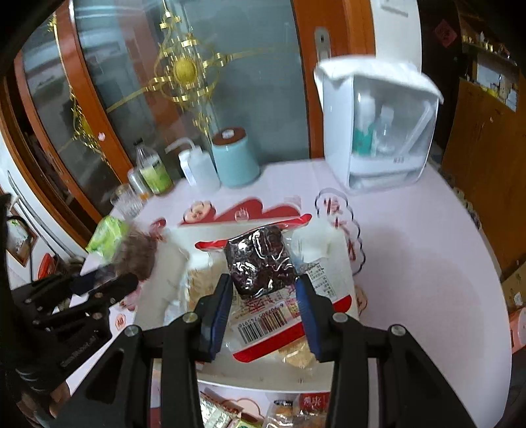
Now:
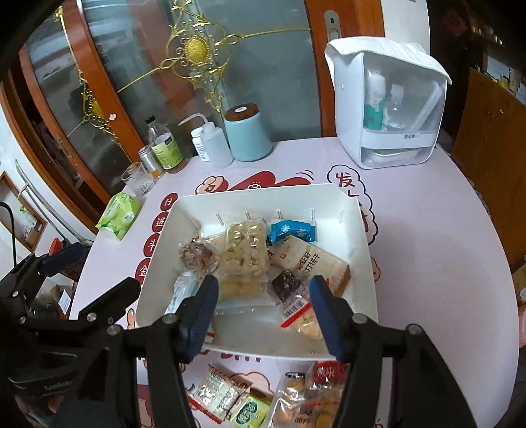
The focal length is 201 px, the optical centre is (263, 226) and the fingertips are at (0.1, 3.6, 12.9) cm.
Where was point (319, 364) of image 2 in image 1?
[305, 394]
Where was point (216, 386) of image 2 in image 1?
[208, 411]
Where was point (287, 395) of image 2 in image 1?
[276, 420]
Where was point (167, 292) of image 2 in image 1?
[157, 320]
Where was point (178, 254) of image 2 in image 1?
[167, 283]
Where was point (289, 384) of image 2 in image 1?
[278, 411]
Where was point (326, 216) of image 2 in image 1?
[313, 247]
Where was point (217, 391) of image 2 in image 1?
[210, 416]
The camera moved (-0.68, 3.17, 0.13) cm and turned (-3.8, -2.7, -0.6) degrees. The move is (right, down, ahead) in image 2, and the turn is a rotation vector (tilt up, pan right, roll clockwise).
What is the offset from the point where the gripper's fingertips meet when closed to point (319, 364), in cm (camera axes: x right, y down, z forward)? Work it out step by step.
Match in image 1: (305, 394)
Lens distortion: too large to triangulate
Depth ~ 18.1 cm
Right of the camera ~ 6.2 cm
Down from the camera ~ 15.4 cm
Offset = (right, down, depth) - fingertips = (6.2, 15.4, 18.1) - (0.1, 3.6, 12.9) = (6.1, 11.8, 5.2) cm
If I closed now, would that point be between the fingertips? no
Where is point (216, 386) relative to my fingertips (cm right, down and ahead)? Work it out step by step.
Match in image 1: (208, 411)
Lens distortion: too large to triangulate
Depth ~ 21.1 cm
Right of the camera ~ -6.6 cm
Down from the camera ~ 22.4 cm
Offset = (right, down, depth) - fingertips = (-6.6, 22.4, 21.1) - (0.1, 3.6, 12.9) = (-6.7, 18.8, 8.2) cm
If I closed now, would that point be between the fingertips? no
